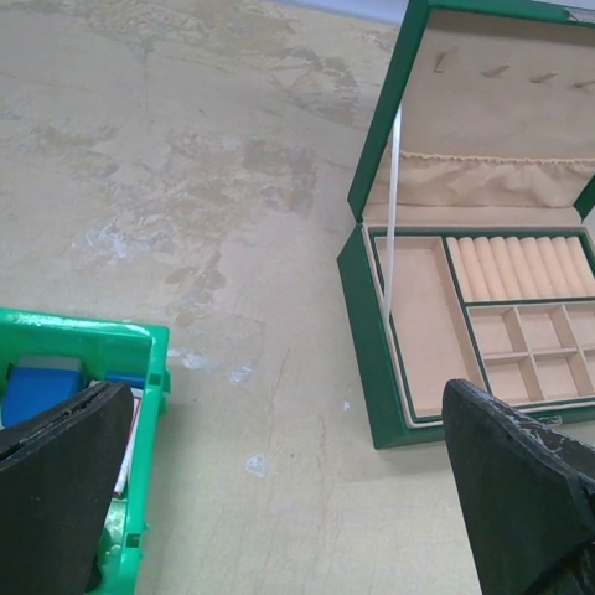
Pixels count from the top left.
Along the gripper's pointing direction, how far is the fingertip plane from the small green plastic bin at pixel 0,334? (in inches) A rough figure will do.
Around 5 in to go.
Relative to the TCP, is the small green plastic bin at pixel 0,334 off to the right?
no
